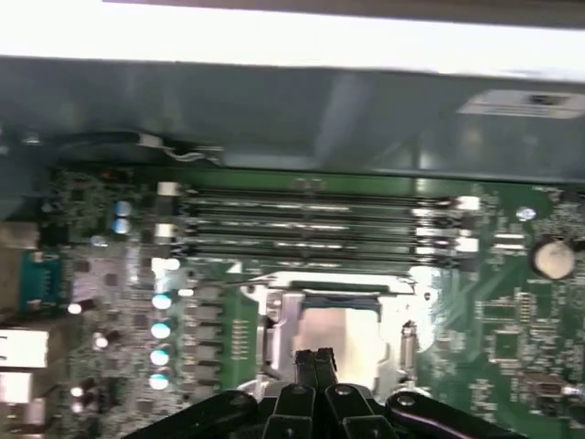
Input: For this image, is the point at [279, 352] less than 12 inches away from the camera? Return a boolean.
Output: True
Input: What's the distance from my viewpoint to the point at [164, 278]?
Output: The distance from the camera to the point at [164, 278] is 7.6 inches.
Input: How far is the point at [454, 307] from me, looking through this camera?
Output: The photo places the point at [454, 307] at a depth of 7.7 inches.
